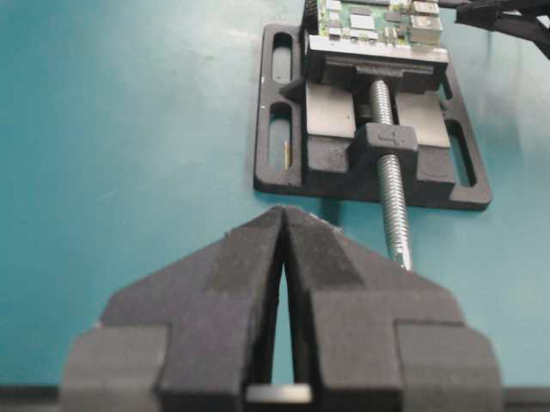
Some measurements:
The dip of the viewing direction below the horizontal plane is 50 degrees.
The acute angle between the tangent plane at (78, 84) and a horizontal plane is 0 degrees.
